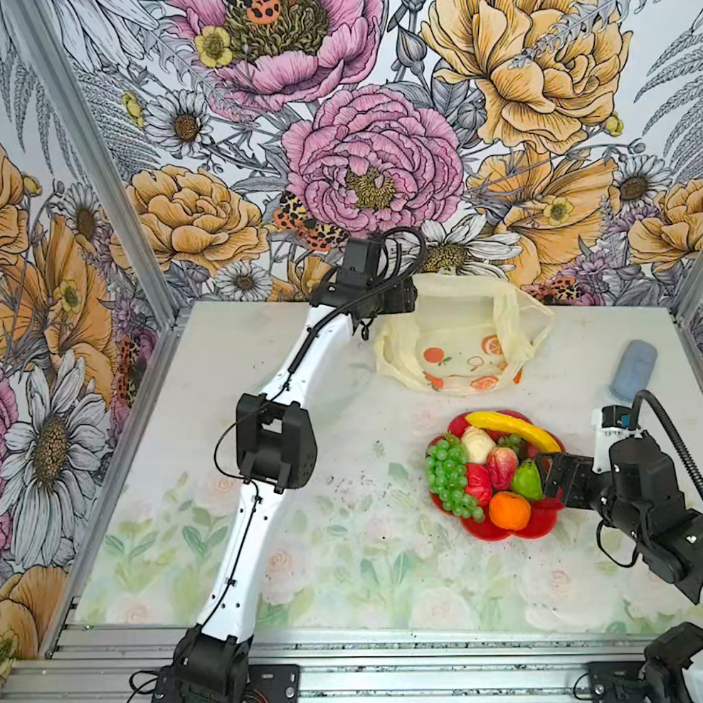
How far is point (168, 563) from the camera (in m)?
0.879
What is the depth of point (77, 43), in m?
0.843
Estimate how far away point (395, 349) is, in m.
1.078
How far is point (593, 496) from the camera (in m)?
0.704
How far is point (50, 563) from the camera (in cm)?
86.4
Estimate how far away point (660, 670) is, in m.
0.666
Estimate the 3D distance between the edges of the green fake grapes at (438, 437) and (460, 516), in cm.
13.4
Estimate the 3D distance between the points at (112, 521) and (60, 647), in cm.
19.2
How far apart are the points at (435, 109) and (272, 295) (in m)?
0.563
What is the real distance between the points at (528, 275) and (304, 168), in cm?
52.6
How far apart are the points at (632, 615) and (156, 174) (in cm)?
111.3
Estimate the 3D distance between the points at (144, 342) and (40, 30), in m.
0.592
